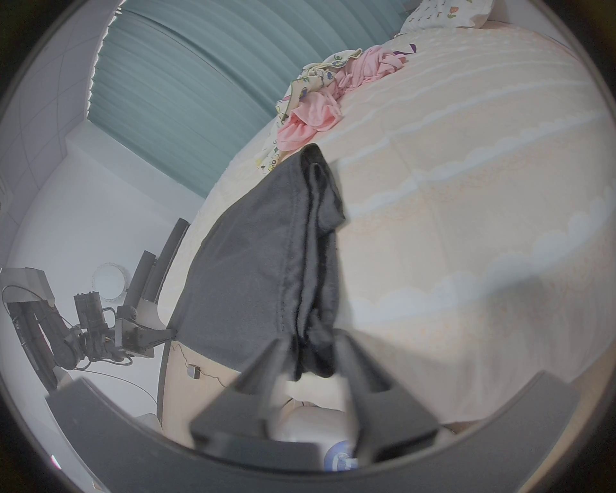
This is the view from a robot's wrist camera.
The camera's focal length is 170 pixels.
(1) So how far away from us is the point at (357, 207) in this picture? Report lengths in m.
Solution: The point at (357, 207) sits about 0.124 m away.
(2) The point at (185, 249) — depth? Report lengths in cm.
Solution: About 66.4 cm.
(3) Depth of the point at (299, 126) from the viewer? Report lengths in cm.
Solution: Maybe 26.3 cm.
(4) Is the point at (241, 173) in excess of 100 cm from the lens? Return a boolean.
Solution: False
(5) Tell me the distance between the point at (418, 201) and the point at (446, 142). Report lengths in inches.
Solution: About 2.5 in apart.
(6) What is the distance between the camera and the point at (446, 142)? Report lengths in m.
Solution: The camera is 0.092 m from the point at (446, 142).
